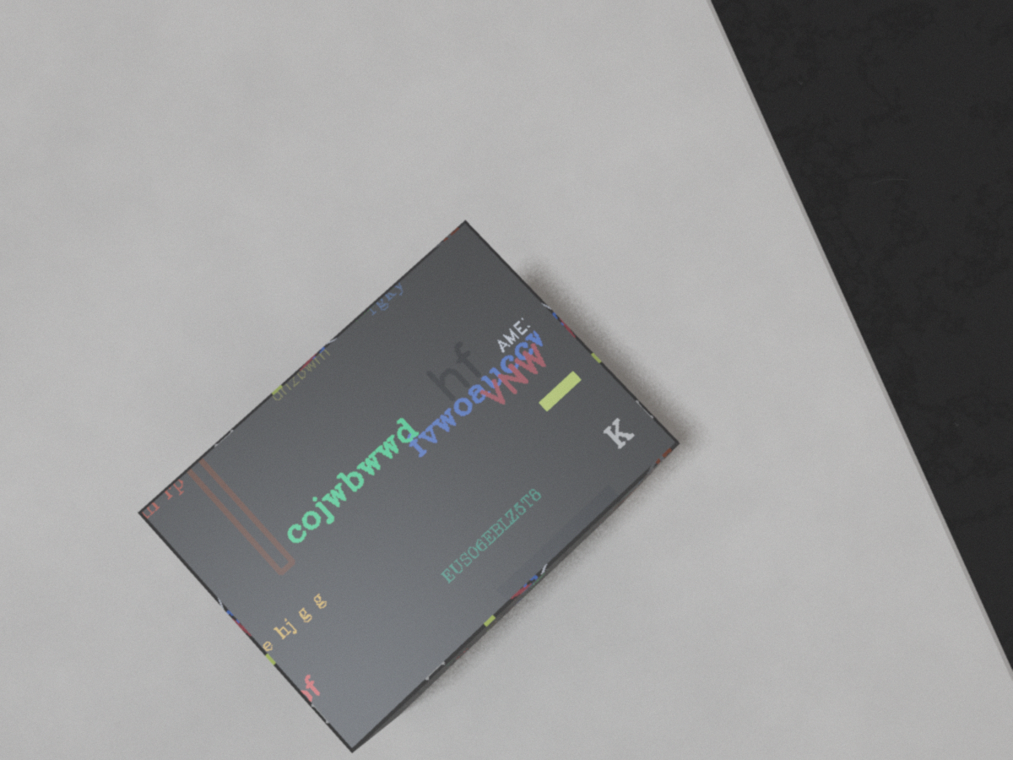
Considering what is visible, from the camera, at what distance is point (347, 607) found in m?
0.297

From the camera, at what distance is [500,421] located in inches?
11.99

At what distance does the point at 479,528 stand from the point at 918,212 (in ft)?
3.263

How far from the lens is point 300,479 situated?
302mm

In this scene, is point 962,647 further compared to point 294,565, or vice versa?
point 962,647

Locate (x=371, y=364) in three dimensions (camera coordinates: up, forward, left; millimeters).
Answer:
(3, 306, 29)

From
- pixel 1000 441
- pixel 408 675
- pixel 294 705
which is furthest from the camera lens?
pixel 1000 441

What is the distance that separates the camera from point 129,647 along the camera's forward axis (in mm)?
447

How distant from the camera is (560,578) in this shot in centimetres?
45.2

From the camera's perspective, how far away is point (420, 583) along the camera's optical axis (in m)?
0.298

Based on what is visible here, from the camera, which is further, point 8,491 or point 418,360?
point 8,491

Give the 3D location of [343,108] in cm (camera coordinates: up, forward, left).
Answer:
(8.9, 47.9, 5.4)

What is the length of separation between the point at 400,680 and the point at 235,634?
0.166 metres

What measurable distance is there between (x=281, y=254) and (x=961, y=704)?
0.256 m

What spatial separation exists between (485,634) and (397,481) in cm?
15.9

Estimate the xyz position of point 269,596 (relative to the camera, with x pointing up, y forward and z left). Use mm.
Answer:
(-44, 297, 48)

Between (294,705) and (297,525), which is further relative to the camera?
(294,705)

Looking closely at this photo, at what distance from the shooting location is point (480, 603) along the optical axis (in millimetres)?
298

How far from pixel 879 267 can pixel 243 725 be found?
880 millimetres

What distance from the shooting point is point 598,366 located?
0.307m

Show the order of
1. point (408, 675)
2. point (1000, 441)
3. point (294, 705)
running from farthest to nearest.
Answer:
point (1000, 441) > point (294, 705) > point (408, 675)

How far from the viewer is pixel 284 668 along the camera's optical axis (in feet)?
0.967

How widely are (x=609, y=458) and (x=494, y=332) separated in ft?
0.118
